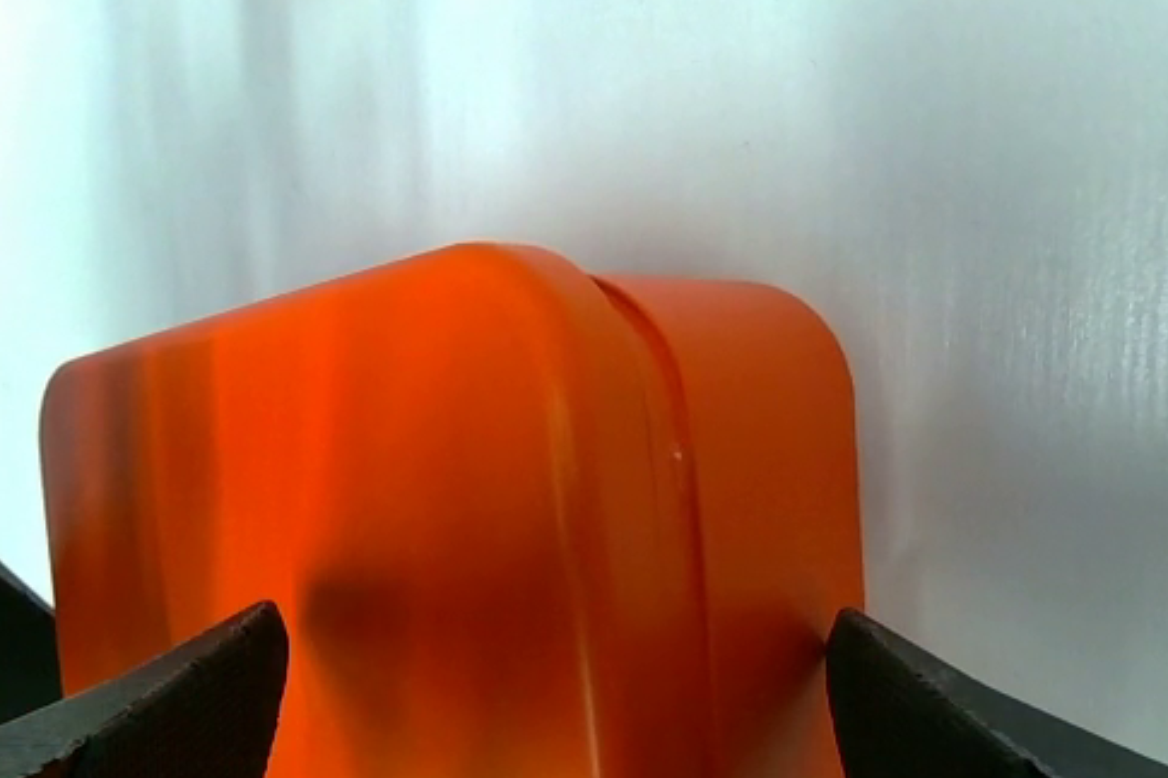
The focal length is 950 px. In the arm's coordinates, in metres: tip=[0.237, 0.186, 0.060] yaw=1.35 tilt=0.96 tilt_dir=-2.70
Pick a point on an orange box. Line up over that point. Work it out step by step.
Orange box: at (449, 552)
Where the gripper would land: (551, 637)
Offset right in the picture ~ 0.005 m (as if seen from straight overhead; perspective puts the point's pixel left of the landing spot)
Offset up in the picture ~ 0.018 m
Picture right, in the arm's axes = (cos(yaw), sin(yaw)) = (cos(1.35), sin(1.35)) = (0.219, 0.976)
Picture up, in the arm's axes = (-sin(yaw), cos(yaw)) = (-0.976, 0.219)
Move = offset right * picture right + offset up * picture up = 0.005 * (0.219, 0.976) + 0.018 * (-0.976, 0.219) = (-0.016, 0.009) m
Goal = tip + move = (0.237, 0.186) + (-0.016, 0.009) = (0.221, 0.195) m
Distance to move = sqrt((-0.016)**2 + 0.009**2) = 0.018 m
Already lined up (within 0.02 m)? 0.018 < 0.02, so yes
